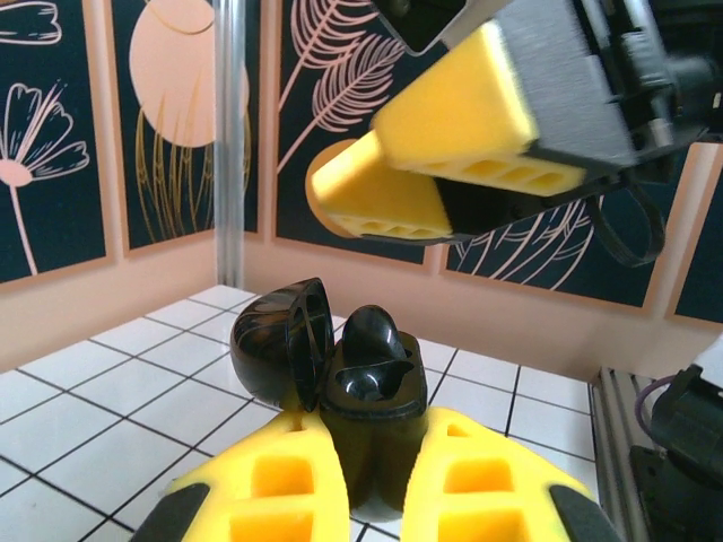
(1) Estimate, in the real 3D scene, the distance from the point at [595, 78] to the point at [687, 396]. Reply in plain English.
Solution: Roughly 0.37 metres.
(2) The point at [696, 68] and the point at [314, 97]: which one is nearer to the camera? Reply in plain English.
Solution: Closer: the point at [696, 68]
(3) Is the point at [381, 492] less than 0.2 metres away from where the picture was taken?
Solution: Yes
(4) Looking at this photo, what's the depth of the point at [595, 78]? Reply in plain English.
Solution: Roughly 0.12 metres.
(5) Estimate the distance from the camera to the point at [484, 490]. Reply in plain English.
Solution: Approximately 0.07 metres.
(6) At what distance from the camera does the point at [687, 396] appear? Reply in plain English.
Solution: 0.38 metres, roughly.
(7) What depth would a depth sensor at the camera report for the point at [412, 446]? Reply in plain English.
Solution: Roughly 0.08 metres from the viewpoint.
